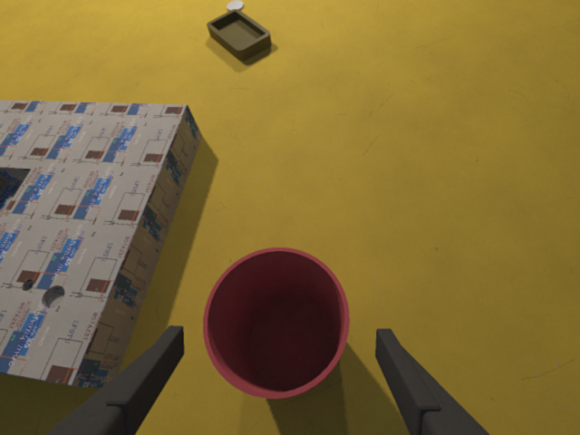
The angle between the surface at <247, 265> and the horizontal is 88°.
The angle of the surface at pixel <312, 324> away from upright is 90°.
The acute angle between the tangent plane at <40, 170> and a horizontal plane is 0°.
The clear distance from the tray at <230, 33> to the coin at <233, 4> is 1.8 cm.
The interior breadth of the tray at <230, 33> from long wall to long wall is 3.4 cm.
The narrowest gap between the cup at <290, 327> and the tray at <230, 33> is 26.4 cm.
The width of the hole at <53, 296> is 1.4 cm.
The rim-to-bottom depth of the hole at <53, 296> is 0.5 cm.
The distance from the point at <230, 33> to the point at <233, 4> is 6.3 cm.
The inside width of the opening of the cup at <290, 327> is 6.0 cm.
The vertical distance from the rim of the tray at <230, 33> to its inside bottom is 0.8 cm.
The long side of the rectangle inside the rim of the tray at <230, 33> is 6.3 cm.
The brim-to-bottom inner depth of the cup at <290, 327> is 7.4 cm.
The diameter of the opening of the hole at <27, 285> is 0.8 cm.
